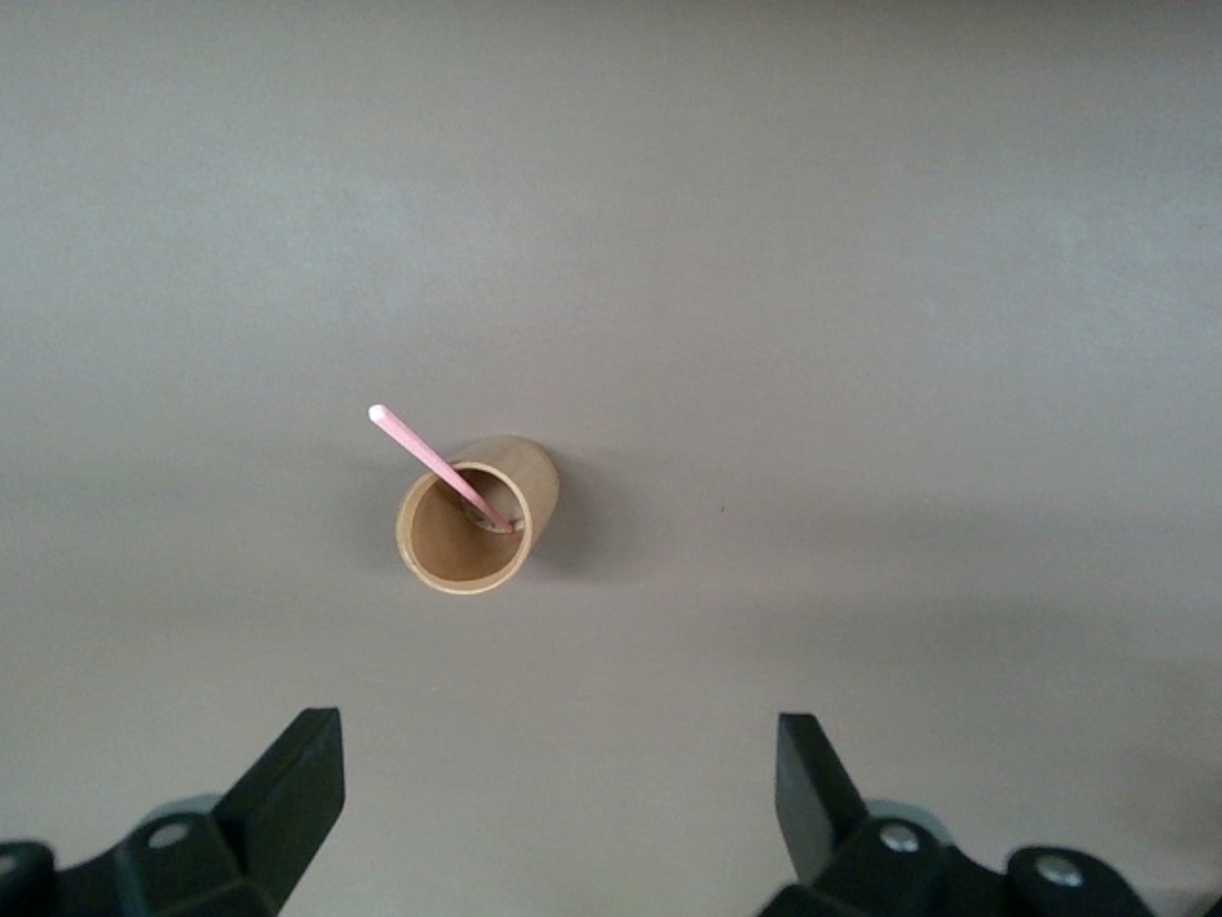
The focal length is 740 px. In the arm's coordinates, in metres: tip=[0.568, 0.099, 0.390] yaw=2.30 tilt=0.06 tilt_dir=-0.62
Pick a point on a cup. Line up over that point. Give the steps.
Cup: at (451, 545)
Going straight down, the gripper lands at: (628, 473)
Gap right in the picture ≈ -0.118 m
Gap up in the picture ≈ -0.038 m
Picture right, in the arm's axes = (cos(yaw), sin(yaw)) = (cos(2.30), sin(2.30)) = (-0.666, 0.746)
Picture up, in the arm's axes = (-sin(yaw), cos(yaw)) = (-0.746, -0.666)
Move = gap right × picture right + gap up × picture up = -0.118 × (-0.666, 0.746) + (-0.038) × (-0.746, -0.666) = (0.107, -0.063) m
New position = tip + move = (0.568, 0.099) + (0.107, -0.063) = (0.675, 0.036) m
Distance to move = √(0.107² + (-0.063)²) = 0.124 m
Already lined up (within 0.02 m)? 0.124 ≥ 0.02, so no
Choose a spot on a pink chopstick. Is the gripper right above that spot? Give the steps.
Pink chopstick: at (464, 491)
Going straight down, the gripper lands at: (628, 473)
Gap right in the picture ≈ -0.090 m
Gap up in the picture ≈ 0.008 m, ignoring height (the point only appears below the landing spot because of the viewpoint)
Picture right, in the arm's axes = (cos(yaw), sin(yaw)) = (cos(2.30), sin(2.30)) = (-0.666, 0.746)
Picture up, in the arm's axes = (-sin(yaw), cos(yaw)) = (-0.746, -0.666)
Move = gap right × picture right + gap up × picture up = -0.090 × (-0.666, 0.746) + 0.008 × (-0.746, -0.666) = (0.054, -0.072) m
New position = tip + move = (0.568, 0.099) + (0.054, -0.072) = (0.622, 0.027) m
Distance to move = √(0.054² + (-0.072)²) = 0.090 m
Lined up (within 0.02 m)? 0.090 ≥ 0.02, so no
